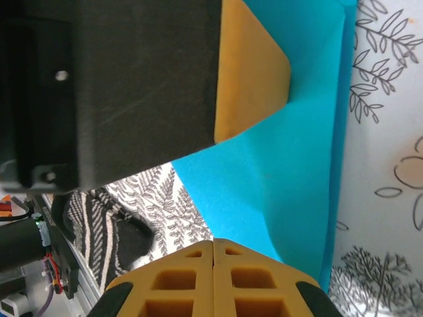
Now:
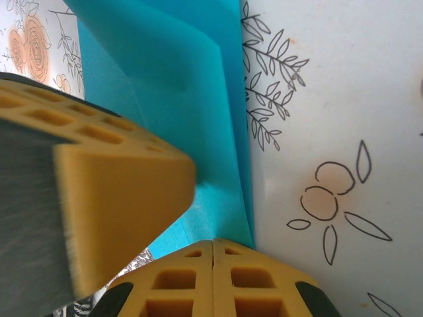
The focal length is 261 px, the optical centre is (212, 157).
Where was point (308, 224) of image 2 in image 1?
[400, 192]
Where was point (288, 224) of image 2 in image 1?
[376, 192]
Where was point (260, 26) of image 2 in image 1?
[376, 6]
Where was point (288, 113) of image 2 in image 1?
[394, 88]
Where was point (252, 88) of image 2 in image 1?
[356, 65]
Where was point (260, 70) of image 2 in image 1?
[369, 48]
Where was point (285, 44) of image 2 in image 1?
[402, 23]
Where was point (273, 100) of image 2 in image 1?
[379, 76]
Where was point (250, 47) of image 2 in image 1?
[360, 26]
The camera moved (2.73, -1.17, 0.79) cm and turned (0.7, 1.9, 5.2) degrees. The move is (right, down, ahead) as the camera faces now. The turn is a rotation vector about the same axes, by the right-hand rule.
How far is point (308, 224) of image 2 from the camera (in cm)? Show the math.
In image 1: (400, 192)
Lens distortion: small
Without the rotation = (400, 192) rotated by (-0.7, -1.9, -5.2) degrees = (390, 178)
Disparity in x = 390 − 308 = 82 px
Pixels from centre = 390 − 212 = 178 px
Depth = (focal length × move right − pixels from centre × move ahead) ÷ disparity = (261 × 2.73 − 178 × 0.79) ÷ 82 = (712.53 − 140.62) ÷ 82 = 571.91 ÷ 82 = 7.0 cm
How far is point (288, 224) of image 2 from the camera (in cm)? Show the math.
In image 1: (376, 192)
Lens distortion: small
Without the rotation = (376, 192) rotated by (-0.7, -1.9, -5.2) degrees = (367, 180)
Disparity in x = 367 − 288 = 79 px
Pixels from centre = 367 − 212 = 155 px
Depth = (focal length × move right − pixels from centre × move ahead) ÷ disparity = (261 × 2.73 − 155 × 0.79) ÷ 79 = (712.53 − 122.45) ÷ 79 = 590.08 ÷ 79 = 7.5 cm
